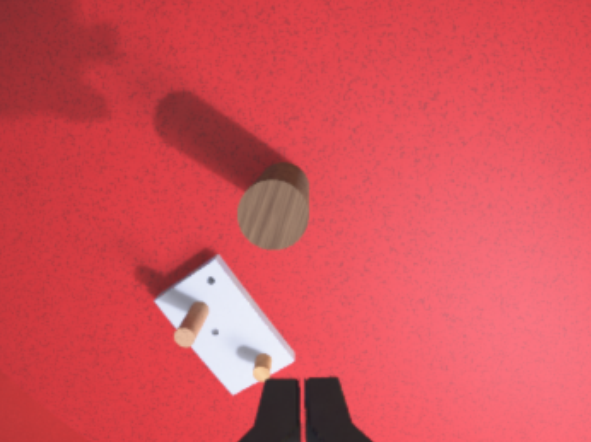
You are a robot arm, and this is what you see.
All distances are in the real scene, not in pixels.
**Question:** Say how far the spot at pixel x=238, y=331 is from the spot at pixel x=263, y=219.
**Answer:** 5 inches.

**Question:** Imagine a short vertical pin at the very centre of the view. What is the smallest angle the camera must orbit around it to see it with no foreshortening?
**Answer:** 77°.

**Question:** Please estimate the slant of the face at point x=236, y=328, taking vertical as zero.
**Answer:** 90°.

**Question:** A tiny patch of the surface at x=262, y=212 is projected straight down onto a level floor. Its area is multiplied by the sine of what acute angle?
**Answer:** 90°.

